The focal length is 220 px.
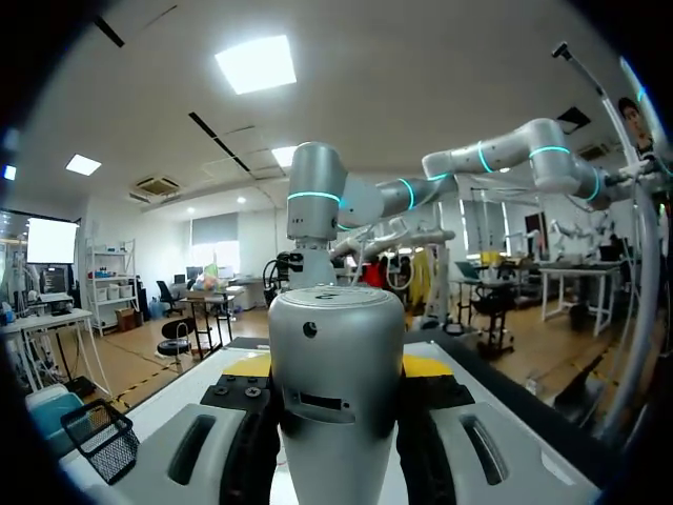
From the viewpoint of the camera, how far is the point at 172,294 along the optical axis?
438.7 cm

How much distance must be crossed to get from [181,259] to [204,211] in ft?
5.136

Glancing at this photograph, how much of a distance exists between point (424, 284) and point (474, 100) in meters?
2.955

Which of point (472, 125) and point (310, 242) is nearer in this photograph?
point (310, 242)

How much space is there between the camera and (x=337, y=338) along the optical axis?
0.066 metres

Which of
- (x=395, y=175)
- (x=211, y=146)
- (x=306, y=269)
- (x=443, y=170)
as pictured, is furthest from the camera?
(x=395, y=175)

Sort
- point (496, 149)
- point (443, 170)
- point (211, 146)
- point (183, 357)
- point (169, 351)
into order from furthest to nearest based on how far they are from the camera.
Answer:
point (211, 146) → point (183, 357) → point (169, 351) → point (443, 170) → point (496, 149)

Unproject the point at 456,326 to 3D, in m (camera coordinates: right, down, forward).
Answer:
(1.077, 0.622, 1.820)

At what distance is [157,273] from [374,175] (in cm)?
540.2

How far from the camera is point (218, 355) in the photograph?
0.496m

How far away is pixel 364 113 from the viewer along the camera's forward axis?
2119 millimetres

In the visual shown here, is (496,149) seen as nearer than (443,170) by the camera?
Yes

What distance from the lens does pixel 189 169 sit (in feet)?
9.017

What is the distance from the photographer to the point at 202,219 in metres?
4.796

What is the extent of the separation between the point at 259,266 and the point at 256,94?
4001 mm

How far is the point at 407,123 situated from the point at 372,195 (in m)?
2.517

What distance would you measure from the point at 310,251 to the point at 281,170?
3650 millimetres

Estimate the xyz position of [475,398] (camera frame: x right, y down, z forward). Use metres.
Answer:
(0.215, 0.222, 0.258)

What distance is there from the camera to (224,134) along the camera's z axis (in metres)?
2.111

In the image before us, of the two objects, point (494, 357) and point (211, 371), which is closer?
point (211, 371)

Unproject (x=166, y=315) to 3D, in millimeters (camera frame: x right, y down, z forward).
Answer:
(-4064, 1276, 3879)

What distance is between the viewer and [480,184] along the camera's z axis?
400.7 centimetres

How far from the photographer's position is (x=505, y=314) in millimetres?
1690
